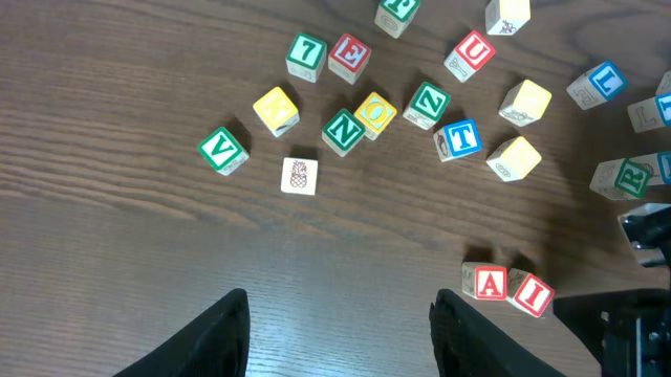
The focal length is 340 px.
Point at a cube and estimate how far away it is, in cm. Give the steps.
Pixel: (525, 104)
Endpoints: (514, 122), (536, 85)
Apparent size = sqrt((536 - 514)**2 + (122 - 85)**2) = 43 px
Physical size ~ 3.9 cm
Depth = focal length * physical size / apparent size = 340 * 3.9 / 43 = 30.8 cm
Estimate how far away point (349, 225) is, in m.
0.332
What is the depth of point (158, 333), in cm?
31.5
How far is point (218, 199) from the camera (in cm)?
32.7
